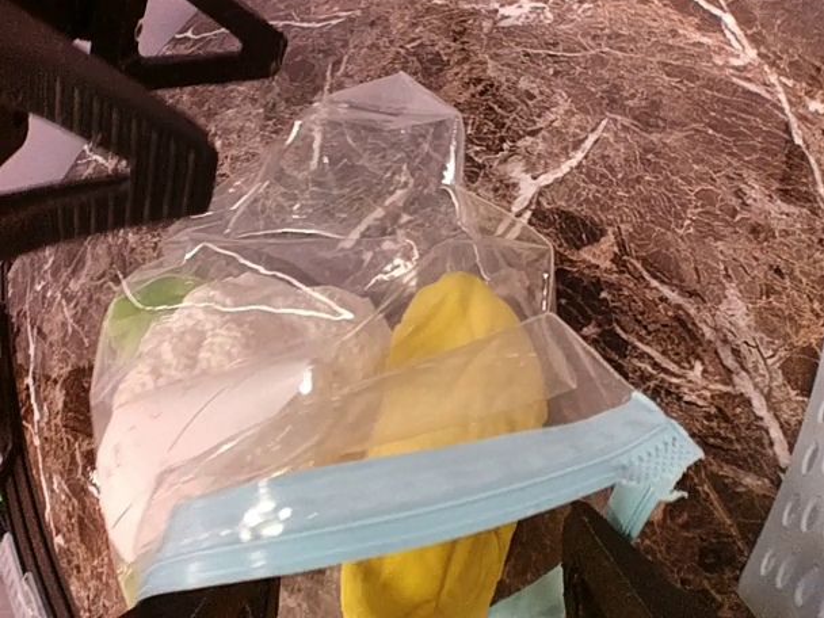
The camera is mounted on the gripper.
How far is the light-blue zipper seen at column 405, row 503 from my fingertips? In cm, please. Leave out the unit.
4.1
